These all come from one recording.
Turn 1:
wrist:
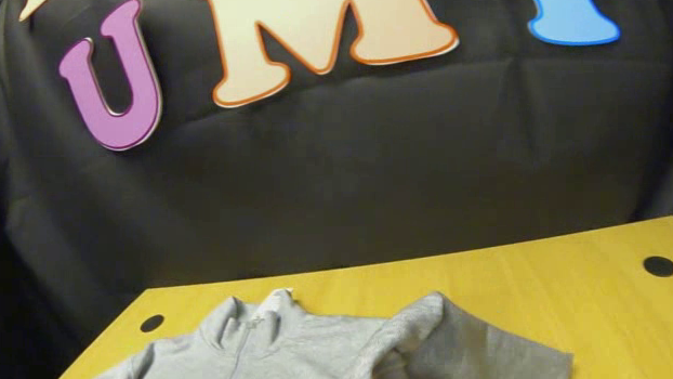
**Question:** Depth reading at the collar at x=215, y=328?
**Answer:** 45.2 cm

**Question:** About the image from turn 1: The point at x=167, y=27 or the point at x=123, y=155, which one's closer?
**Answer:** The point at x=167, y=27

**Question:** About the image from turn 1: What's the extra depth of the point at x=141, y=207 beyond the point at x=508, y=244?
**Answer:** 10.1 cm

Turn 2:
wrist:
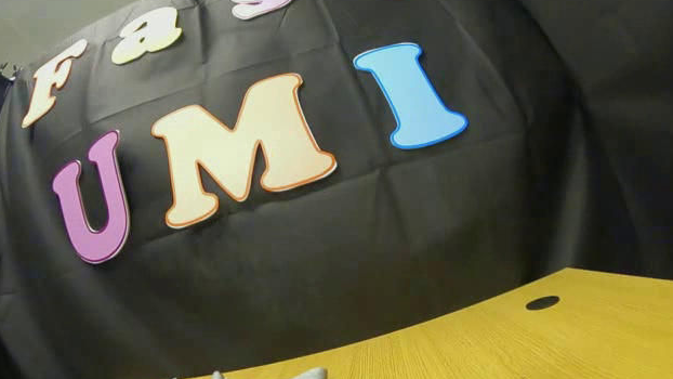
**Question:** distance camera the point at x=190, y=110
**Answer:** 76.9 cm

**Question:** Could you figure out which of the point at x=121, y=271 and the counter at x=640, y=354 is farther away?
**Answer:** The point at x=121, y=271

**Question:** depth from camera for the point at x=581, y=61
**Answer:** 67.1 cm

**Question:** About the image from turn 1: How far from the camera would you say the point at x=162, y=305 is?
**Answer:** 62.9 cm

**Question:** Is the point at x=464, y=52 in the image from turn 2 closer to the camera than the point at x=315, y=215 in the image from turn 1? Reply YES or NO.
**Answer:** NO

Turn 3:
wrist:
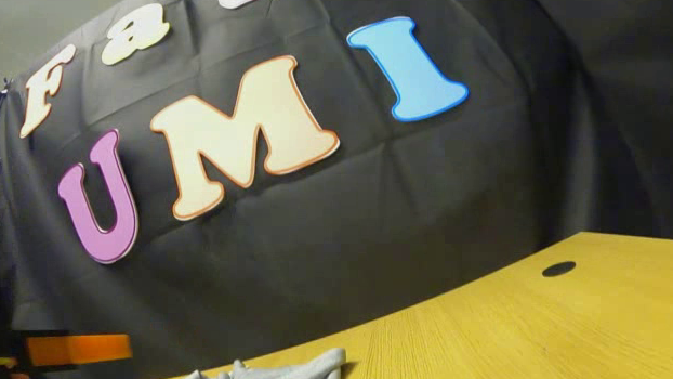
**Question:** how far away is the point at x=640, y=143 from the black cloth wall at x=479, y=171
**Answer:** 43.1 cm

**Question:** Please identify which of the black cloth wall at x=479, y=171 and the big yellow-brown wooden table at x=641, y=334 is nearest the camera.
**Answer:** The big yellow-brown wooden table

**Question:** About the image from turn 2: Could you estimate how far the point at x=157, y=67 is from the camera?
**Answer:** 81.4 cm

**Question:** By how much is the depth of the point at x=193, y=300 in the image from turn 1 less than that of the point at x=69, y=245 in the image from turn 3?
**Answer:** 11.2 cm

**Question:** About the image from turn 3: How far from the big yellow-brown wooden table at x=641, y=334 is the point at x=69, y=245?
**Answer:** 113.8 cm

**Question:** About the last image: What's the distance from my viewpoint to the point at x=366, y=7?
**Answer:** 76.4 cm

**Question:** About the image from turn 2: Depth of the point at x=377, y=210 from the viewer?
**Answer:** 67.9 cm

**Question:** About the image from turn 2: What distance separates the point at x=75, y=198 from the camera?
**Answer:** 72.9 cm

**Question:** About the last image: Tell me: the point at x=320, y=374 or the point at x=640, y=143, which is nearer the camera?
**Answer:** The point at x=320, y=374

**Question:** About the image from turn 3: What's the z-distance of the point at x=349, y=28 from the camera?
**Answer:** 75.5 cm

